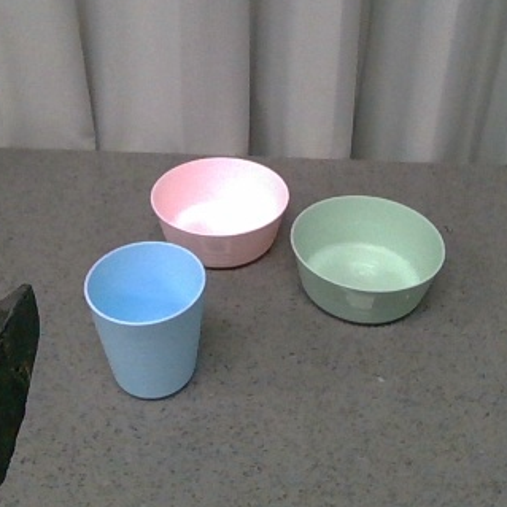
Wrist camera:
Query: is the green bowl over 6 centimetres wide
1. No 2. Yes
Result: 2. Yes
